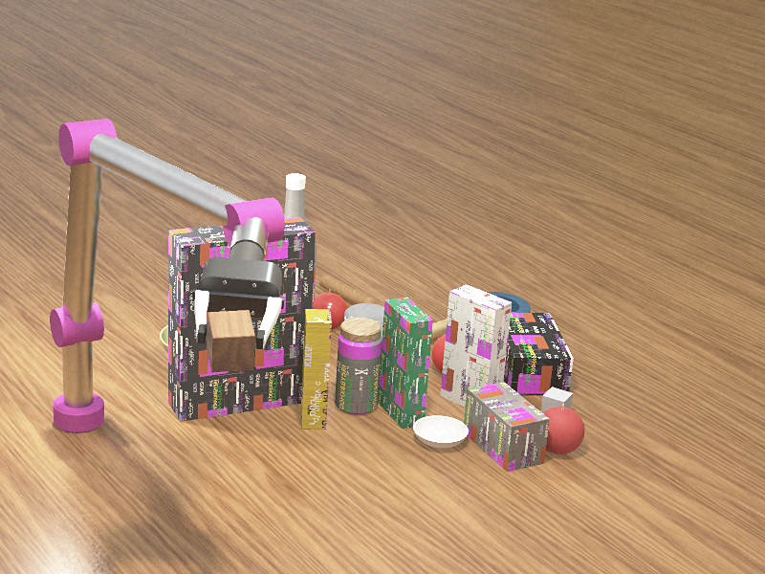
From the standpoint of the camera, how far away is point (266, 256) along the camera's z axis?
208.9 cm

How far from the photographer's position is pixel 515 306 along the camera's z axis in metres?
2.503

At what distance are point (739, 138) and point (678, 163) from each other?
30.6 centimetres

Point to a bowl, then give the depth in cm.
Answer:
(440, 430), 215.4 cm

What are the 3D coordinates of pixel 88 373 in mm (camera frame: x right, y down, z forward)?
(-421, 124, 2074)

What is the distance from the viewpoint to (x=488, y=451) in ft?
6.898

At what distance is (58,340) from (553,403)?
2.435 feet

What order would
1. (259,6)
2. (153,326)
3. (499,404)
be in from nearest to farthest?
1. (499,404)
2. (153,326)
3. (259,6)

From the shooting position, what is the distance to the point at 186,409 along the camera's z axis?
84.06 inches

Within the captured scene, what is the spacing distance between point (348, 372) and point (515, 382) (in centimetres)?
28.4

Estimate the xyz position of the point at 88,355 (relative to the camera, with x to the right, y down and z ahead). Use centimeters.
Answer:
(-41.9, 9.7, 206.3)

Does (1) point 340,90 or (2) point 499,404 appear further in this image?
(1) point 340,90

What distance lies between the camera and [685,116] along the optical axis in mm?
3799

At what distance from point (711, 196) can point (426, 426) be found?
1324mm

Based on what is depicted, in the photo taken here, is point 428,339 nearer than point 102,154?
No

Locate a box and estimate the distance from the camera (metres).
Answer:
[316,368], 2.102 metres

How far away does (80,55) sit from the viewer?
3971 millimetres

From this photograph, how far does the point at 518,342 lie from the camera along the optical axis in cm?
230.8

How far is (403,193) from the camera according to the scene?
10.210ft
